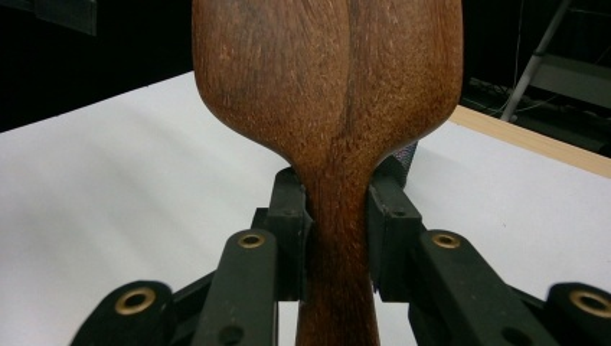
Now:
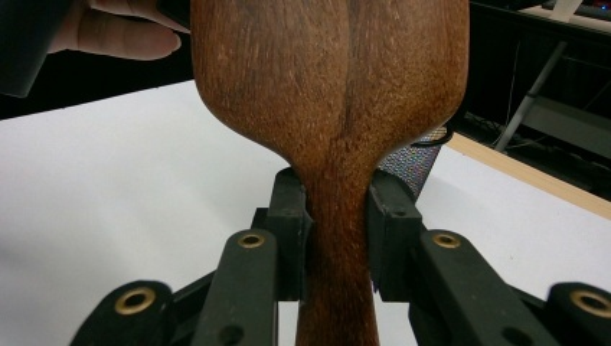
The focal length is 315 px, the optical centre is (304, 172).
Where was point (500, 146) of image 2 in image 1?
[508, 111]
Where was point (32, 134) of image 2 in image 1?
[29, 143]
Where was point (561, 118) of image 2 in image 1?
[571, 76]
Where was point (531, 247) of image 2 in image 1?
[525, 213]
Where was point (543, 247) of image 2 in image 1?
[539, 211]
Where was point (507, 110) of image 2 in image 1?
[514, 72]
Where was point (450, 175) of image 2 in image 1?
[443, 146]
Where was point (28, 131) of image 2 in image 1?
[24, 141]
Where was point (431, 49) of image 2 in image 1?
moved
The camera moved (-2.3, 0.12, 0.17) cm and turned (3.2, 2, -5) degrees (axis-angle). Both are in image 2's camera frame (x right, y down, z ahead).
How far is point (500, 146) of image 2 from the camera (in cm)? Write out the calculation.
In image 1: (508, 111)
Lens distortion: small
Without the rotation = (508, 111) rotated by (-3.2, -2, 5) degrees = (495, 147)
Shift in x = 495 - 500 = -5 px, too small to triangulate
Estimated depth ~ 158.9 cm
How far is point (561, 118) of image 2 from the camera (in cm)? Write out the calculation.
In image 1: (571, 76)
Lens distortion: small
Without the rotation = (571, 76) rotated by (-3.2, -2, 5) degrees = (556, 119)
Shift in x = 556 - 561 = -5 px, too small to triangulate
Estimated depth ~ 139.3 cm
